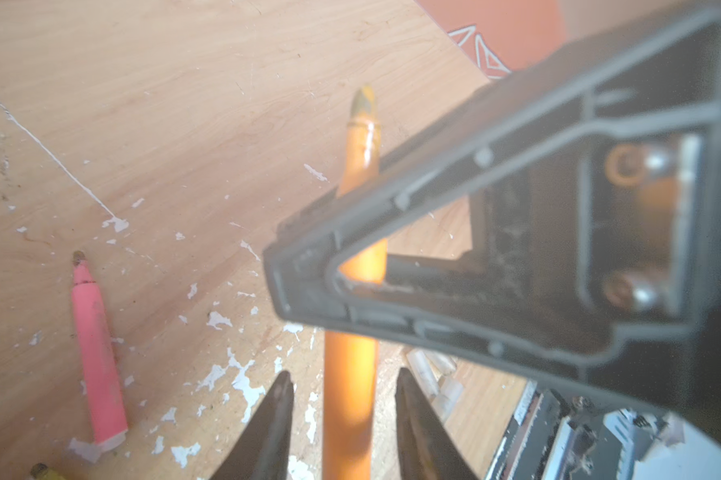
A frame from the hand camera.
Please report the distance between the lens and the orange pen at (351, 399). 0.082 meters
